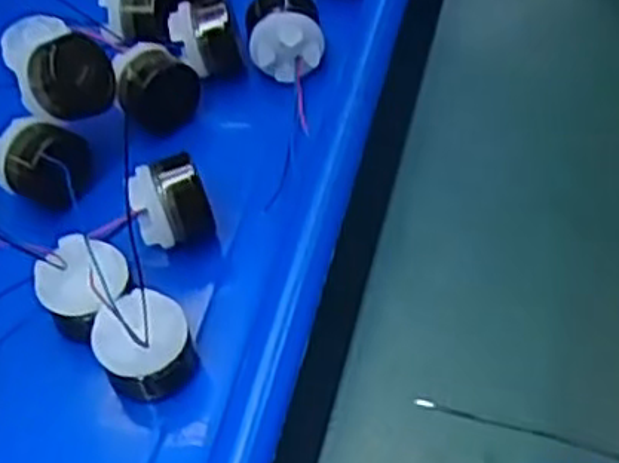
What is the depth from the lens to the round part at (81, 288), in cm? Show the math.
Opposite edges: (118, 249), (58, 329)
Actual span parallel to the image plane ≈ 2.4 cm
Span in pixels = √((118 - 58)² + (329 - 249)²) = 100 px
Focal length ≈ 940 px
Distance from the camera = focal length × actual span / span in pixels = 940 × 2.4 / 100 = 22.6 cm
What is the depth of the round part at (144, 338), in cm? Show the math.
Opposite edges: (118, 299), (173, 394)
Actual span parallel to the image plane ≈ 2.5 cm
Span in pixels = √((173 - 118)² + (394 - 299)²) = 110 px
Distance from the camera = focal length × actual span / span in pixels = 940 × 2.5 / 110 = 21.4 cm
